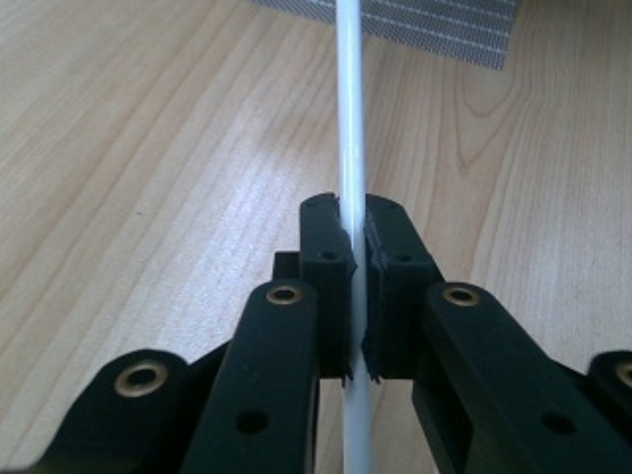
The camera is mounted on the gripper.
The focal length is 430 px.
Locate the worktop with one point. -> (99, 149)
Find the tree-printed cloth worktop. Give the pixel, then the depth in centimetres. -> The camera can't see the tree-printed cloth worktop from here.
